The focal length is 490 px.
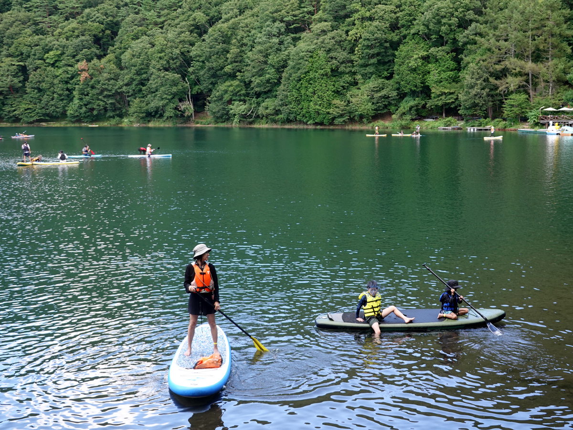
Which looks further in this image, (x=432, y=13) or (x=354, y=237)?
(x=432, y=13)

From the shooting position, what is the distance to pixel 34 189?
35.2 metres

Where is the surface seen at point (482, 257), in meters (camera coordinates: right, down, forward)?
(7.63, 1.66, 19.08)

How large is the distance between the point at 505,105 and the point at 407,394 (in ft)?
235

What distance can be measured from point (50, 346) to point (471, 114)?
252 ft

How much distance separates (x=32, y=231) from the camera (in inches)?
949

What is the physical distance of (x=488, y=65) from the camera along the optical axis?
71.8 meters

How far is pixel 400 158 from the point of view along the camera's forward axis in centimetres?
4609

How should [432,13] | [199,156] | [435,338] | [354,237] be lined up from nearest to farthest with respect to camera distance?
[435,338] → [354,237] → [199,156] → [432,13]

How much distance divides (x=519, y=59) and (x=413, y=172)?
44541 millimetres

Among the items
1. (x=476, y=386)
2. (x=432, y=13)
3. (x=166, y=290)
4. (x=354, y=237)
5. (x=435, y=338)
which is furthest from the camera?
(x=432, y=13)

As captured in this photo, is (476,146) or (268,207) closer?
(268,207)

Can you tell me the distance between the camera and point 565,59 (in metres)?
67.5

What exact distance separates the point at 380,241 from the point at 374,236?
2.21 feet

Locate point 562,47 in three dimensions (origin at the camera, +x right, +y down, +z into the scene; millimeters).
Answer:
(38327, -23261, 68125)

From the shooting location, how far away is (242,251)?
2067cm

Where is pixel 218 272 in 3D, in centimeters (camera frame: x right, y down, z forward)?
(-251, 214, 1822)

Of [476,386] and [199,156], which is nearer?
[476,386]

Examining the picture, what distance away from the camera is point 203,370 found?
416 inches

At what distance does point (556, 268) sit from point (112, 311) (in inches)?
603

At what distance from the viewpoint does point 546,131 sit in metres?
65.8

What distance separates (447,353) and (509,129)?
68891 millimetres

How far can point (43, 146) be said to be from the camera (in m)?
65.2
